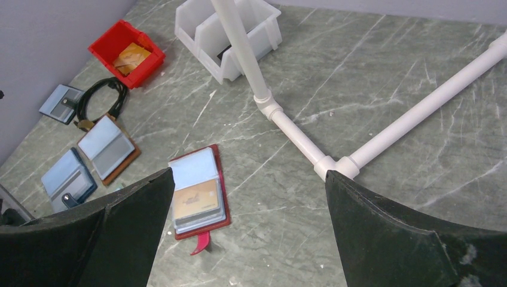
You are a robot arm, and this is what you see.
| the tan-orange credit card at (x=196, y=198) horizontal offset from tool tip | 4.1 in to the left |
| fingertip plane to the tan-orange credit card at (x=196, y=198) | 5.4 in |
